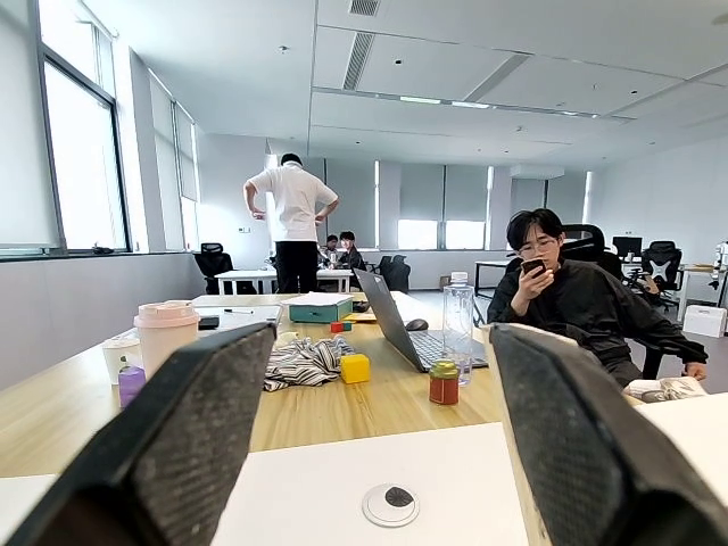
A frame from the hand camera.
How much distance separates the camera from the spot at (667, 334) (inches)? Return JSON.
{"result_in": 46.9}

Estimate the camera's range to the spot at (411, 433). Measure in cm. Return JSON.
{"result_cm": 46.7}

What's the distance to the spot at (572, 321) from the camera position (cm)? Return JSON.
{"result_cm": 126.6}

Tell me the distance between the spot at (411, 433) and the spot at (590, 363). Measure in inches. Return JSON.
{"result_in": 17.1}

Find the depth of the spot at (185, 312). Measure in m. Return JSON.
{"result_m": 0.537}

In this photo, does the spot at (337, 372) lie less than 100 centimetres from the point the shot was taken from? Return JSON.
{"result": true}

